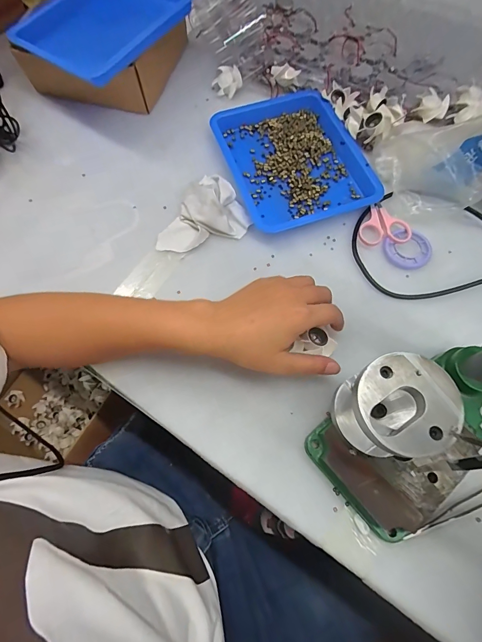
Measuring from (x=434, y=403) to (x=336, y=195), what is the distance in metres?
0.306

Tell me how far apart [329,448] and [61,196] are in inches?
18.08

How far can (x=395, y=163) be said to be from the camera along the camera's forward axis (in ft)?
1.439

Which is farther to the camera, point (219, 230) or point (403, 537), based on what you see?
point (219, 230)

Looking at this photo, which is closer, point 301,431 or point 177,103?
point 301,431

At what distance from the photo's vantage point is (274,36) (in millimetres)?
522

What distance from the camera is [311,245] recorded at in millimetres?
427

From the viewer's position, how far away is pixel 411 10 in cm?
58.0

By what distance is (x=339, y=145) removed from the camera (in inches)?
18.47

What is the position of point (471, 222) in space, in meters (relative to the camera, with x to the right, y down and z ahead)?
(0.289, -0.124, 0.421)

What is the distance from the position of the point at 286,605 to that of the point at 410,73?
2.522ft

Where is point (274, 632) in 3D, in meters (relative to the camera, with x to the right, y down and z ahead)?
(0.043, 0.394, 0.424)

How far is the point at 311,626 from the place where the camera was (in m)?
0.439

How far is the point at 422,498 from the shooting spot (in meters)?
0.299

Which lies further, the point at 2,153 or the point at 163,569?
the point at 2,153

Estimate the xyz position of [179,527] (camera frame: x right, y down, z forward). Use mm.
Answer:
(-72, 245, 397)

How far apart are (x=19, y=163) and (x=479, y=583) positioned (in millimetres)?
733

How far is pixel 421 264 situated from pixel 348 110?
245mm

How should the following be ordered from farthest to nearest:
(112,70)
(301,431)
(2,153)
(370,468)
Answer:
(2,153), (112,70), (301,431), (370,468)

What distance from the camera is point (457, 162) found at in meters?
0.415

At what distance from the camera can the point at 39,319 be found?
312 mm

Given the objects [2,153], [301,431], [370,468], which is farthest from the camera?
[2,153]

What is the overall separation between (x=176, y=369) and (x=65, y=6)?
0.538 metres
